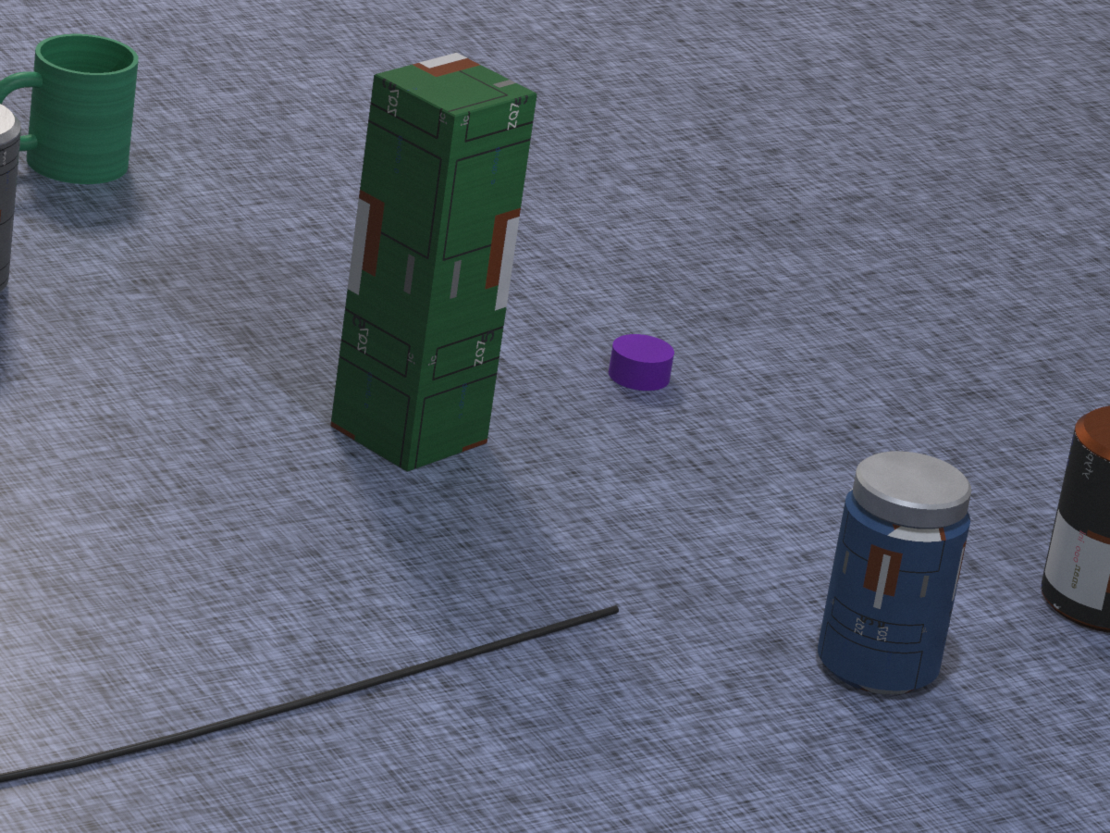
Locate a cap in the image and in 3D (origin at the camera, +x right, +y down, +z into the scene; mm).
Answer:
(641, 362), at (52, -33, 2519)

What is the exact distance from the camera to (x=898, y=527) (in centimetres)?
219.7

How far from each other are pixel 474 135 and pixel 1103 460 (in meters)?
0.39

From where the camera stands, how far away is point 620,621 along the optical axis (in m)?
2.28

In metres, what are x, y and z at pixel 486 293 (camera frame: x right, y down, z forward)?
(-0.039, -0.070, 2.380)

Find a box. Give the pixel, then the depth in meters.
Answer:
(432, 259), 2.335 meters

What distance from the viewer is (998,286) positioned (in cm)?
273.3

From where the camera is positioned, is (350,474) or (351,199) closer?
(350,474)

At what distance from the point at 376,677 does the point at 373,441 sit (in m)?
0.26

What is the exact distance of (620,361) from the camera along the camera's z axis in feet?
8.29

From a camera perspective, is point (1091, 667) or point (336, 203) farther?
point (336, 203)

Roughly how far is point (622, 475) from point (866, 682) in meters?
0.25

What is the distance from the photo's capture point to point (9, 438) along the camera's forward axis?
236.8 cm

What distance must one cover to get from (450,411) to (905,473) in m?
0.31

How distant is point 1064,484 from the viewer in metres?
2.33

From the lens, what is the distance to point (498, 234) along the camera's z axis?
236.5 cm

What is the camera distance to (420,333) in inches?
92.81

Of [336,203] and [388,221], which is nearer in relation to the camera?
[388,221]

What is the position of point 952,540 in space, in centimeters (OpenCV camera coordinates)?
(21.0, 6.6, 220.4)
